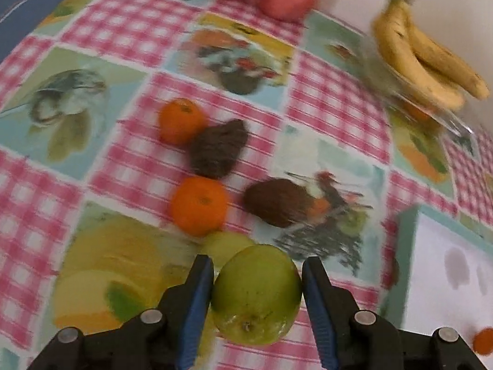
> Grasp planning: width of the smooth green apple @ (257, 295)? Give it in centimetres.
3.4 cm
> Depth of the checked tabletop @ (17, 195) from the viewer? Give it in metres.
0.155 m
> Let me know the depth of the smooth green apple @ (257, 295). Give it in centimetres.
9.6 cm
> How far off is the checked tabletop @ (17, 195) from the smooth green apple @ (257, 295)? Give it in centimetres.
18.6 cm
